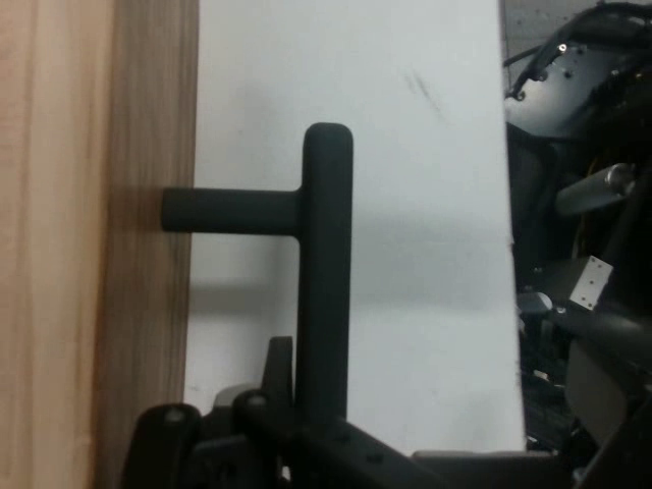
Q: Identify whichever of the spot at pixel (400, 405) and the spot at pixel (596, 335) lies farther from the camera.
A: spot at pixel (596, 335)
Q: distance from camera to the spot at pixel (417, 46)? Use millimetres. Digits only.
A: 265
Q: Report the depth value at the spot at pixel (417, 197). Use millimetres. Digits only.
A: 260
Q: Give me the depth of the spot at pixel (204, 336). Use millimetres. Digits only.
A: 251
